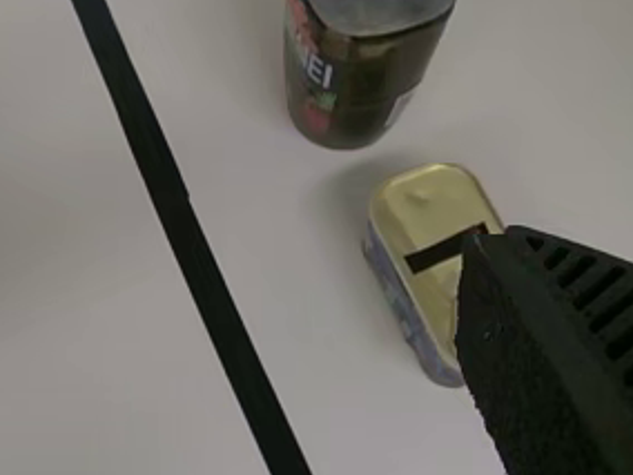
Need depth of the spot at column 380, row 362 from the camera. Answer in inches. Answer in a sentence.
The camera sees the spot at column 380, row 362 at a depth of 17.4 in.
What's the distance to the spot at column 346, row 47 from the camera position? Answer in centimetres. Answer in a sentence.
The z-distance from the camera to the spot at column 346, row 47 is 38.1 cm.
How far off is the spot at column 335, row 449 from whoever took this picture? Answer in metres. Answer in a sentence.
The depth of the spot at column 335, row 449 is 0.424 m.
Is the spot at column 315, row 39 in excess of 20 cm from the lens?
Yep.
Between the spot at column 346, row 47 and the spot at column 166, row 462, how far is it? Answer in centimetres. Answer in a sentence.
The spot at column 346, row 47 lies at a distance from the spot at column 166, row 462 of about 20.9 cm.
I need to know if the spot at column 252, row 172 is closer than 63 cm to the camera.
Yep.
